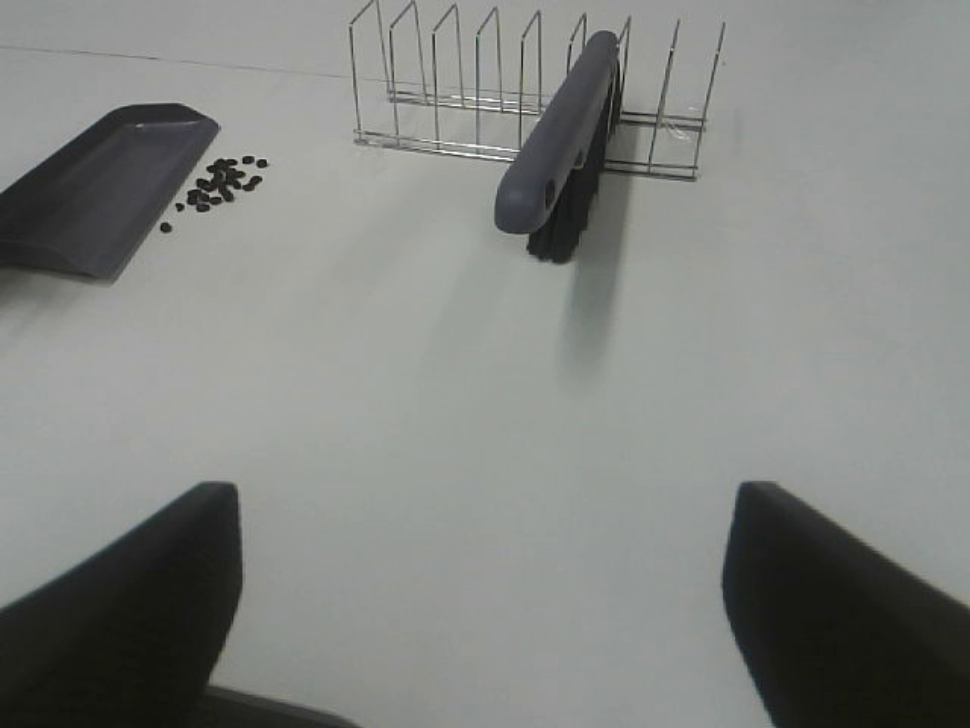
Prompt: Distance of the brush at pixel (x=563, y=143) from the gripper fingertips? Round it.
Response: 0.35 m

